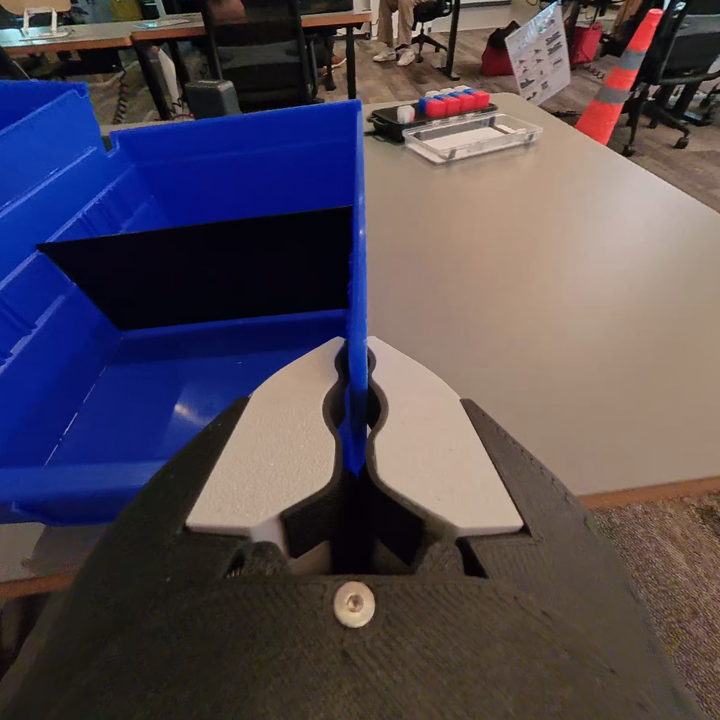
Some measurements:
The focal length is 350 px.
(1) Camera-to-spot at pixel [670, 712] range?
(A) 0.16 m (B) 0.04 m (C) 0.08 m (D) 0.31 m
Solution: (B)
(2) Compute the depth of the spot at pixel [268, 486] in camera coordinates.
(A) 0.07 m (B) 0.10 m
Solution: (A)
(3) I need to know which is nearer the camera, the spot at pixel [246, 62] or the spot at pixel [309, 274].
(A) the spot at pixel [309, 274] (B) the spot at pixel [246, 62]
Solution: (A)
